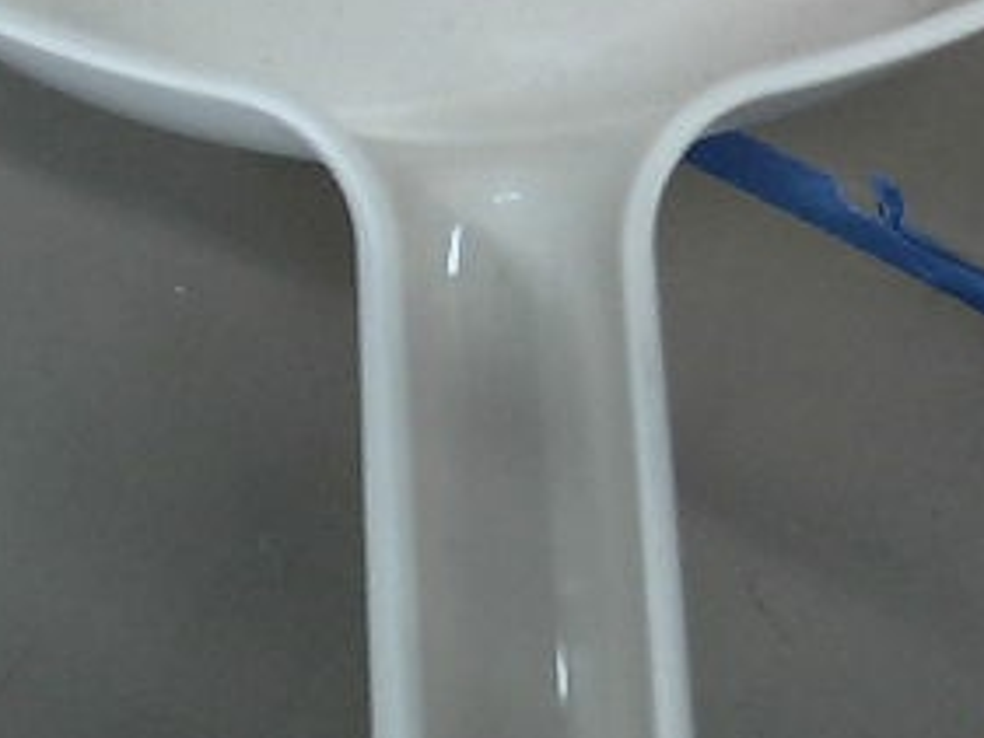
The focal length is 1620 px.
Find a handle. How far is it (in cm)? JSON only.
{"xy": [527, 638], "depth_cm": 15.7}
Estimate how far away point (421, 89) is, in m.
0.221
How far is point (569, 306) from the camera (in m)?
0.163
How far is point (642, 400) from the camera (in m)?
0.152
